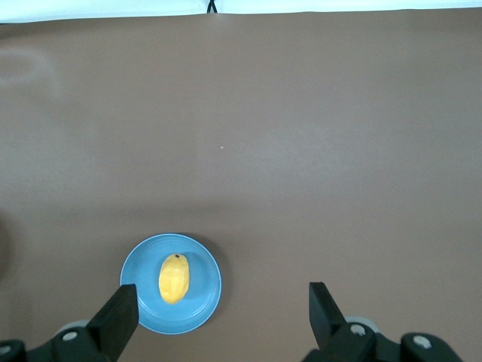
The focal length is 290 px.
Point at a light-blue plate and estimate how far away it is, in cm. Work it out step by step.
Pixel: (164, 318)
Opposite edges: (150, 237), (195, 328)
Size in pixels = √((195 - 150)² + (328 - 237)²) = 102 px
True size ≈ 19.8 cm
Depth = focal length × true size / size in pixels = 290 × 19.8 / 102 = 56.3 cm
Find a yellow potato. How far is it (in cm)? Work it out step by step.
Pixel: (175, 269)
Opposite edges: (174, 254), (174, 303)
Size in pixels = 303 - 254 = 49 px
True size ≈ 8.7 cm
Depth = focal length × true size / size in pixels = 290 × 8.7 / 49 = 51.5 cm
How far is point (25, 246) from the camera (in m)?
0.59
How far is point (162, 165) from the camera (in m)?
0.58
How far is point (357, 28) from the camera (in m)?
0.57
